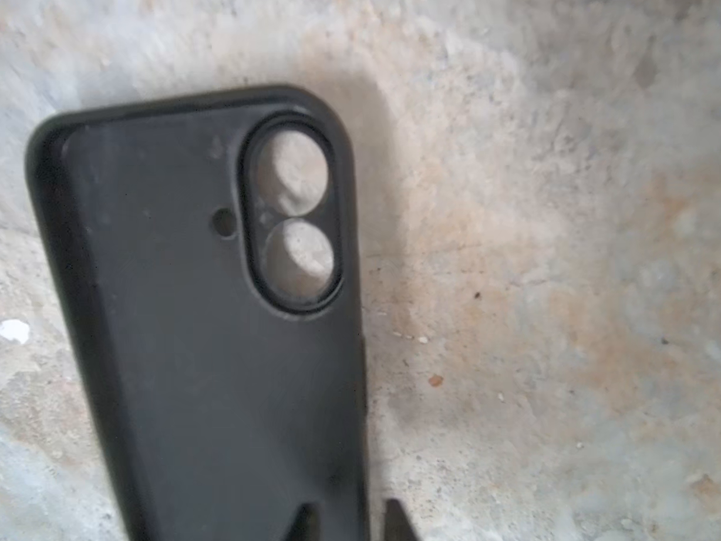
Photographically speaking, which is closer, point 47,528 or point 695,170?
point 695,170

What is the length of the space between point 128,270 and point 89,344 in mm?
23

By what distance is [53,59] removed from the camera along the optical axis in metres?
0.089

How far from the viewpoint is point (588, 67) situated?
0.301 feet

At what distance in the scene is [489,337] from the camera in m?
0.106

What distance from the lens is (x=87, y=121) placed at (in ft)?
0.295

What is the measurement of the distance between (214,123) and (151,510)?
110 millimetres

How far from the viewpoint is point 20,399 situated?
109 mm

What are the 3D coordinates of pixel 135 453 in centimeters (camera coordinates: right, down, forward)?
(-6.8, 5.1, 11.2)

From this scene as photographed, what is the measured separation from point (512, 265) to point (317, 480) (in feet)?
0.255

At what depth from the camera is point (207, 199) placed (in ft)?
0.308

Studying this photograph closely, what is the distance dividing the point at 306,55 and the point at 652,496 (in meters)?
0.150

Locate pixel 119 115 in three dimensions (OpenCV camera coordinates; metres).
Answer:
(-0.055, -0.033, 0.090)

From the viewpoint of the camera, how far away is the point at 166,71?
0.296 ft

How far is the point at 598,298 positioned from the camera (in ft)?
0.341

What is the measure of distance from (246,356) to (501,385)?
70 millimetres

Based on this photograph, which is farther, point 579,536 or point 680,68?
point 579,536

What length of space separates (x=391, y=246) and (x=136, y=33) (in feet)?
0.239

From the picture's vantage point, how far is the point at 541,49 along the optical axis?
0.298 feet

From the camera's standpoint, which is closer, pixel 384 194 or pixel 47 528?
pixel 384 194

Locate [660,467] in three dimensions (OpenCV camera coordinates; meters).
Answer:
(0.088, 0.054, 0.116)
